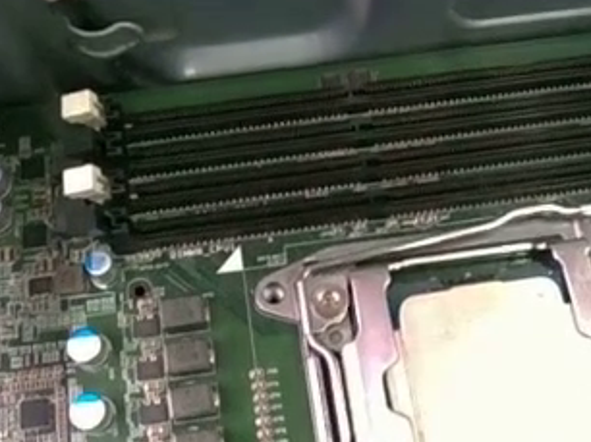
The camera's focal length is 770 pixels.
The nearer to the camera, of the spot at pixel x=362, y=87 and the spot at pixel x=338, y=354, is the spot at pixel x=338, y=354.
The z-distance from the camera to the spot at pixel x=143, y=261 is 19.0 centimeters.
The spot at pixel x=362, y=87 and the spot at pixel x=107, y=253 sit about 8.0 centimeters from each other.
